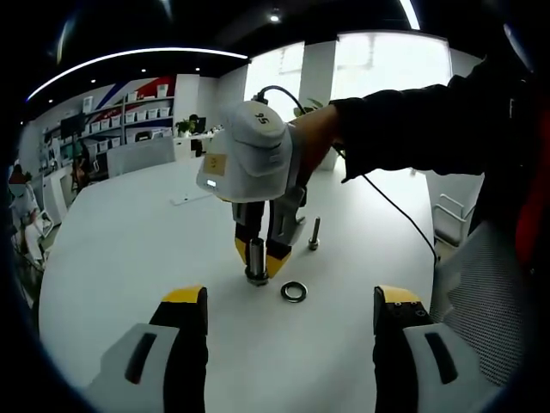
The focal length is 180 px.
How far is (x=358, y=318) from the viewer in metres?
0.192

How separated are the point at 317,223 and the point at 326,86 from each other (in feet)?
9.441

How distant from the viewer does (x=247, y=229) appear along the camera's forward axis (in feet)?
0.727

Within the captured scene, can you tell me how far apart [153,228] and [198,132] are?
3.305 metres

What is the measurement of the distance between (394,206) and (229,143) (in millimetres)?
600

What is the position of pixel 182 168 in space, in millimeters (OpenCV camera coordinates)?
(-497, -202, 751)

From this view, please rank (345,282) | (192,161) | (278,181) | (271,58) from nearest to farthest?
(278,181) → (345,282) → (192,161) → (271,58)

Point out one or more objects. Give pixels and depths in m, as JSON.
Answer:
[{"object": "washer", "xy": [294, 292], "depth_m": 0.230}]

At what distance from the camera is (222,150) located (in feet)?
0.389

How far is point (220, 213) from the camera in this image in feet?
1.321

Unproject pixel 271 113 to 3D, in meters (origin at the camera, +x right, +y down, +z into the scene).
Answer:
(-0.010, -0.066, 0.110)

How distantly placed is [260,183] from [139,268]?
0.262m

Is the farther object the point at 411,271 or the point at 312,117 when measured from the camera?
the point at 411,271

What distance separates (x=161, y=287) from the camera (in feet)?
0.644

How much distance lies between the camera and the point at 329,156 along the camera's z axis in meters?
0.828

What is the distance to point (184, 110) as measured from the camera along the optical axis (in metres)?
3.884

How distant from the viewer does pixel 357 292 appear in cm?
23.3

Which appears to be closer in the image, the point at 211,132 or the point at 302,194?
the point at 302,194
